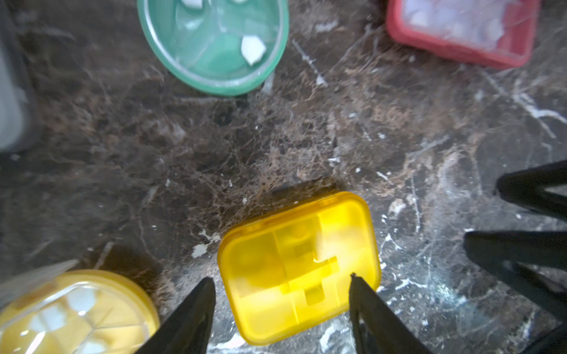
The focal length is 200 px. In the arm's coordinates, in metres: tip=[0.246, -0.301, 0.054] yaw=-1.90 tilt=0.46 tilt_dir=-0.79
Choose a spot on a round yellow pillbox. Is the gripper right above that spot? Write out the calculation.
Round yellow pillbox: at (77, 313)
Spot straight below the gripper: (272, 265)
Gap right in the picture ~ -0.109 m
Gap up in the picture ~ -0.021 m
Picture right, in the arm's axes = (cos(yaw), sin(yaw)) = (cos(-1.90), sin(-1.90)) = (-0.323, -0.946)
Picture up, in the arm's axes = (-sin(yaw), cos(yaw)) = (0.946, -0.323)
Move = gap right * picture right + gap up * picture up = -0.109 * (-0.323, -0.946) + (-0.021) * (0.946, -0.323) = (0.015, 0.110) m
Target = tip + move = (0.246, -0.301) + (0.015, 0.110) = (0.261, -0.191) m
Distance to move = sqrt(0.015**2 + 0.110**2) = 0.111 m
Lined up (within 0.02 m)? 0.111 >= 0.02, so no
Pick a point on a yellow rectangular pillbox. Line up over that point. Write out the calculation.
Yellow rectangular pillbox: at (299, 266)
Spot straight below the gripper: (272, 265)
Gap right in the picture ~ 0.016 m
Gap up in the picture ~ -0.002 m
Picture right, in the arm's axes = (cos(yaw), sin(yaw)) = (cos(-1.90), sin(-1.90)) = (-0.323, -0.946)
Picture up, in the arm's axes = (-sin(yaw), cos(yaw)) = (0.946, -0.323)
Move = gap right * picture right + gap up * picture up = 0.016 * (-0.323, -0.946) + (-0.002) * (0.946, -0.323) = (-0.007, -0.014) m
Target = tip + move = (0.246, -0.301) + (-0.007, -0.014) = (0.239, -0.315) m
Distance to move = sqrt((-0.007)**2 + (-0.014)**2) = 0.016 m
Lined up already (within 0.02 m)? 0.016 < 0.02, so yes
